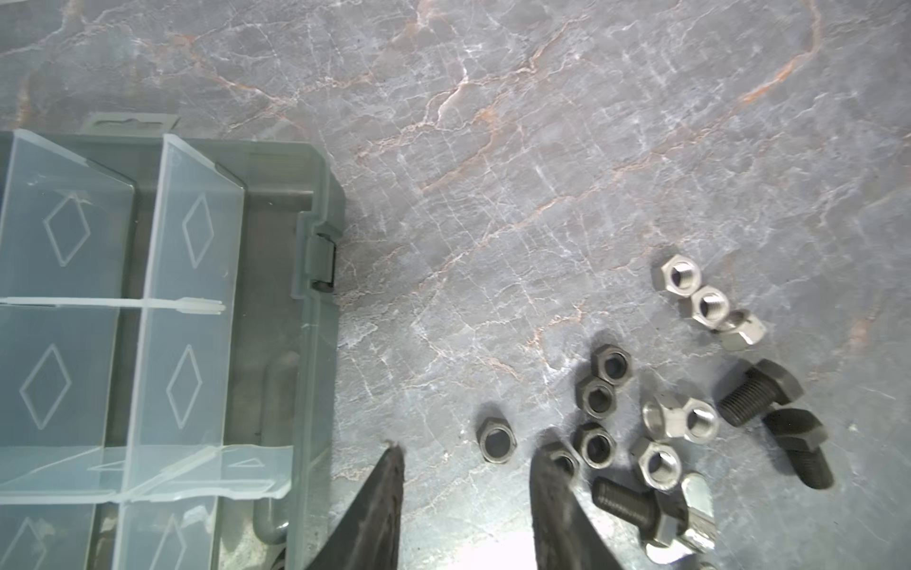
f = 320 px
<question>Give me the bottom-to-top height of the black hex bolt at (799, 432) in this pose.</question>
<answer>It's 2.2 centimeters tall.</answer>
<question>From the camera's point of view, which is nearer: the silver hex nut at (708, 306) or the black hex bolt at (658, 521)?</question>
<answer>The black hex bolt is nearer the lens.</answer>
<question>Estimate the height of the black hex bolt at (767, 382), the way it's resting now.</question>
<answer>Its top is 2.0 centimeters up.</answer>
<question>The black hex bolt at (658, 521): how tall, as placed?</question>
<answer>It stands 2.2 centimeters high.</answer>
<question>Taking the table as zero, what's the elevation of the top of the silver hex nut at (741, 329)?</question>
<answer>It reaches 2.1 centimeters.</answer>
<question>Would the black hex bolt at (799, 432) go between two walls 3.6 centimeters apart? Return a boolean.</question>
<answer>true</answer>
